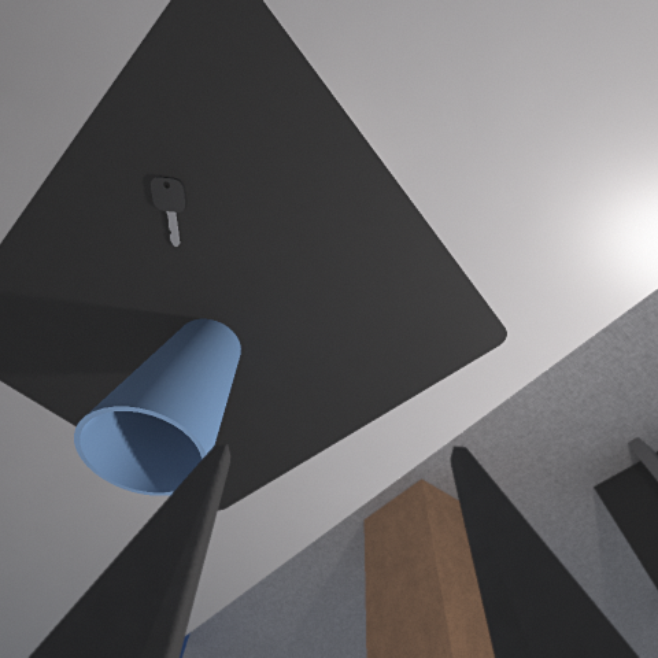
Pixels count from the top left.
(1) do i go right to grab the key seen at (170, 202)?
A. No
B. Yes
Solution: A
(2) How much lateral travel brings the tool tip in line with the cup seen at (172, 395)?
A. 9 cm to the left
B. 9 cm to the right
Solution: A
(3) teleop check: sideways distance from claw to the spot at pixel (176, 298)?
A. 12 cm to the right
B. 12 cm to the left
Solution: B
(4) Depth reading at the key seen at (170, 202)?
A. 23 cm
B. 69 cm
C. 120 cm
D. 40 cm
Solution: A
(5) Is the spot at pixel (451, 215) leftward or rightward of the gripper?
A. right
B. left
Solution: A
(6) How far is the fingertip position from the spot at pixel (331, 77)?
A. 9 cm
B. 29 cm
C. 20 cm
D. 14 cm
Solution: C
